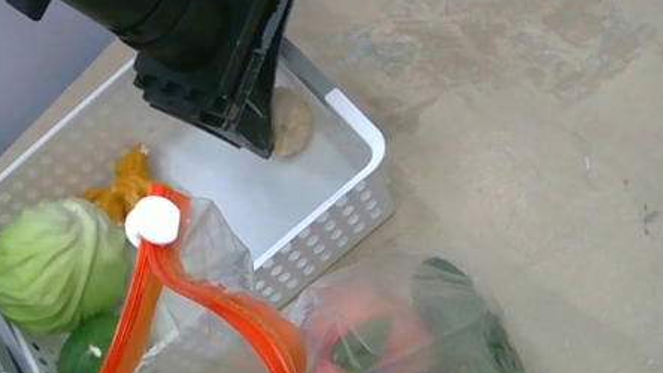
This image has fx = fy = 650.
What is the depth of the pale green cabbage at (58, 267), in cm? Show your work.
Actual size: about 8.5 cm
Edges: (27, 207), (85, 319)
Size in pixels = sqrt((85 - 27)^2 + (319 - 207)^2) = 126 px
Distance from the camera = focal length * actual size / size in pixels = 650 * 8.5 / 126 = 43.8 cm
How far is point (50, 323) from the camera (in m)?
0.44
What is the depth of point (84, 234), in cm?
44.3
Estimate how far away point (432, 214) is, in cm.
45.7
